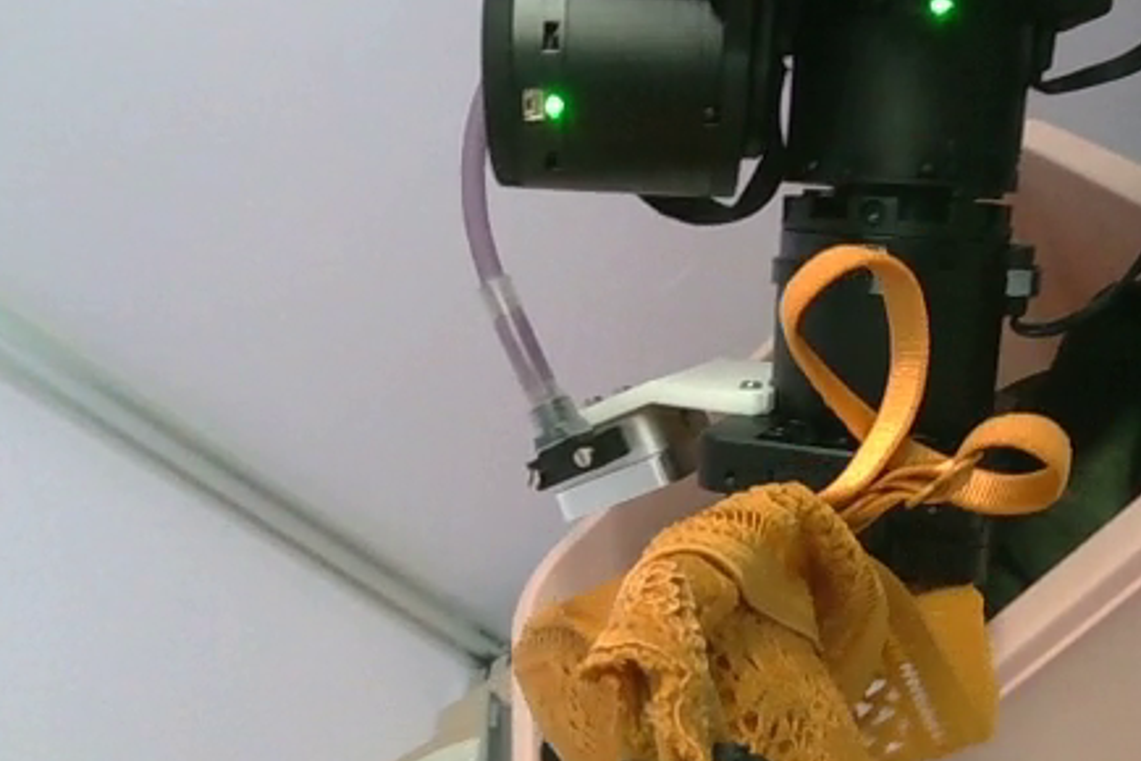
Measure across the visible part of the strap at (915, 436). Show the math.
Physical size ≈ 6.6 cm
Endpoints: (785, 297), (989, 515)
Size in pixels = √((989 − 785)² + (515 − 297)²) = 299 px
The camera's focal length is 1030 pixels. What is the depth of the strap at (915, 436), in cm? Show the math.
Depth = focal length × physical size ÷ size in pixels = 1030 × 6.6 ÷ 299 = 22.7 cm
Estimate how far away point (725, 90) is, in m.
0.220
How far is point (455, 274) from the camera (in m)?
0.662
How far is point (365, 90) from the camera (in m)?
0.592
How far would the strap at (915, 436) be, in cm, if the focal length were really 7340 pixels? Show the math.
Depth = focal length × physical size ÷ size in pixels = 7340 × 6.6 ÷ 299 = 162.0 cm
